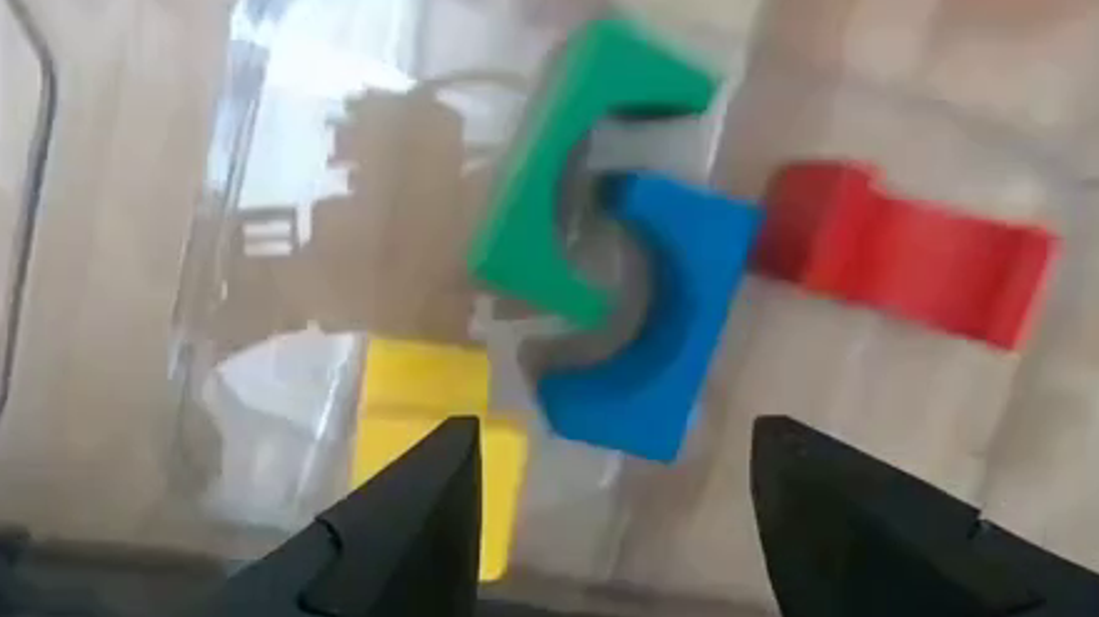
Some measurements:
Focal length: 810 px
Given the blue block at <658, 323> and the green block at <565, 146>, return the one closer to the camera. Format: JSON Answer: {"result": "green block"}
Could you estimate how far the red block at <915, 256> is from the camera, in centimeters? Format: JSON Answer: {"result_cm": 19}
Before the grasp: does the red block at <915, 256> fit within a 1 cm grip aperture? Format: JSON Answer: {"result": false}
Estimate the physical length of the red block at <915, 256> from the picture. I need it in centimeters. Format: JSON Answer: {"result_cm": 7}
